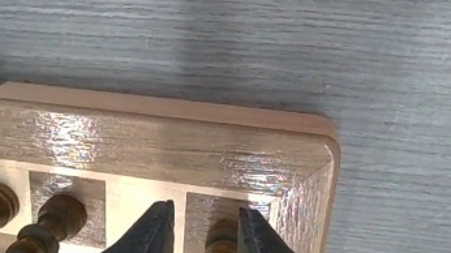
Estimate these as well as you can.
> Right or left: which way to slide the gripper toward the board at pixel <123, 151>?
Looks like left.
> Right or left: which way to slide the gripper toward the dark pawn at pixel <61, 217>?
Looks like left.
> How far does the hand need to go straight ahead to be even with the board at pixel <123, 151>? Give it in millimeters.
About 36 millimeters along the axis.
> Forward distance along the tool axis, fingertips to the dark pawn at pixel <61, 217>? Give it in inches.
Approx. 0.7 inches.
